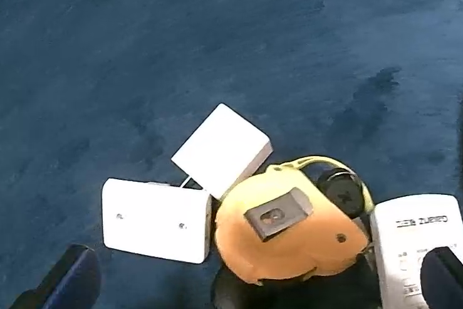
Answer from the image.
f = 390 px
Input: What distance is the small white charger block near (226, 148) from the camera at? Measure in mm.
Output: The camera is 217 mm from the small white charger block near (226, 148).
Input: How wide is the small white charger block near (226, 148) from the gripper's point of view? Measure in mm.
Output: 42 mm wide.
